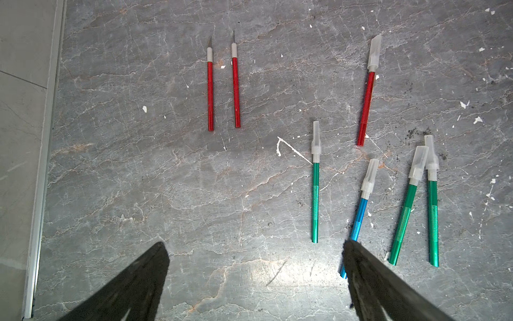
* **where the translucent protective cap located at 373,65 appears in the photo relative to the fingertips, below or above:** Above
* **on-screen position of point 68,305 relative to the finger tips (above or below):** Below
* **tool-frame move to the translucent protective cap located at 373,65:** Right 15.3 cm, up 7.8 cm, forward 19.6 cm
